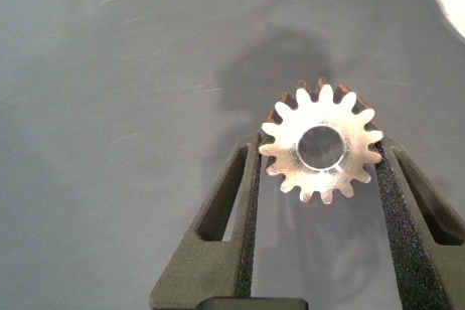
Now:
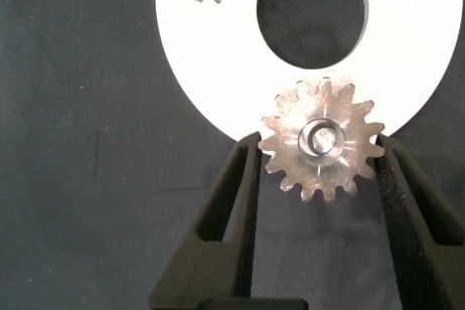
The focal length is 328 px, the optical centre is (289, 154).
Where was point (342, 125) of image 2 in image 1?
moved
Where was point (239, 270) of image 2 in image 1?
on the gripper
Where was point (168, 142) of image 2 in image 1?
[399, 2]
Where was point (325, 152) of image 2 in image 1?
moved
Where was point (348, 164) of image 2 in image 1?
moved
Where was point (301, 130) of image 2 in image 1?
moved
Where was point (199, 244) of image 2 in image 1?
on the gripper
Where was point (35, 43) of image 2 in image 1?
out of view
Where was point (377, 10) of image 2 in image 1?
out of view
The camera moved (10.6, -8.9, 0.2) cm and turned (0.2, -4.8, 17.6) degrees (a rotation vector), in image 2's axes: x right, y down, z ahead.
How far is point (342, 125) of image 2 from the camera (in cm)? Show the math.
Same point in image 1: it moved, so can't triangulate
Estimated depth ≈ 10.6 cm
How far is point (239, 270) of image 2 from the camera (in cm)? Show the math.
Same point in image 1: it moves with the camera, so can't triangulate
Estimated depth ≈ 7.1 cm
